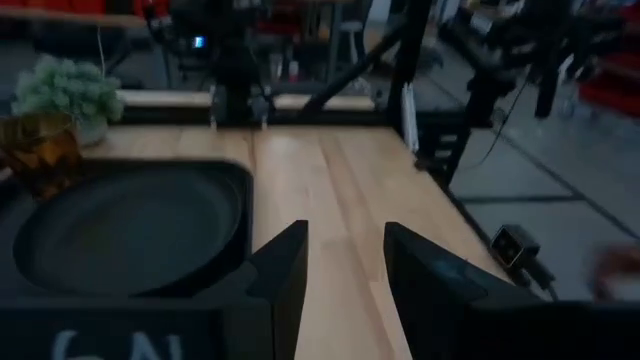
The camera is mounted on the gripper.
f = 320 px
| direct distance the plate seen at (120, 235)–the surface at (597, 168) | 277.0 cm. |
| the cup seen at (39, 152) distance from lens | 40.9 cm. |
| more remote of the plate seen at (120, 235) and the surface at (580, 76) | The surface at (580, 76). |
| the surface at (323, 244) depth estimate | 43.8 cm. |
